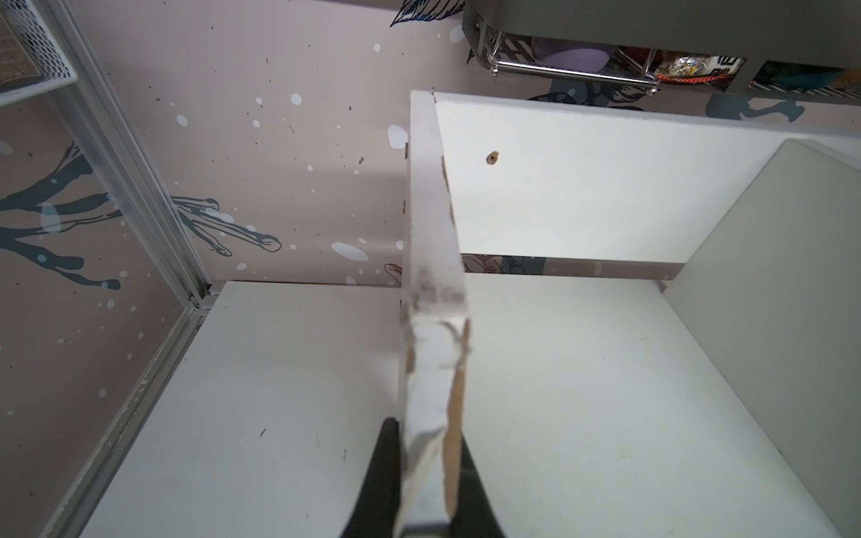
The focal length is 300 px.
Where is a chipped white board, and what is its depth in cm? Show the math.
Position in the image: (605, 184)
Endpoints: (636, 260), (649, 112)
Size in the image = √((649 − 636)² + (260 − 112)²) = 149 px
True size ≈ 8.5 cm
Distance = focal length × true size / size in the image = 300 × 8.5 / 149 = 17.1 cm
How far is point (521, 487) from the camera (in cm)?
12.9
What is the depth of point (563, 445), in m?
0.141
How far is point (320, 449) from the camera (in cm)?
35.3
